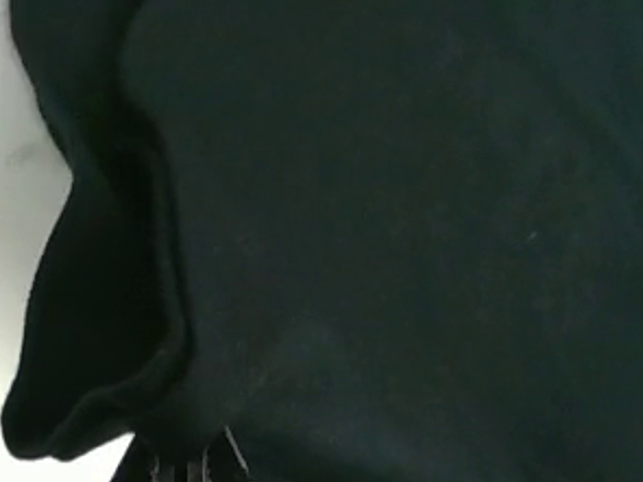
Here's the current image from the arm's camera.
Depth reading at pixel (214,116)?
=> About 10.5 in.
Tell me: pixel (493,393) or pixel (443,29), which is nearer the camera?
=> It's pixel (443,29).
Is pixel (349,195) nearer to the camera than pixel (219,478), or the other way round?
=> The closer one is pixel (219,478).
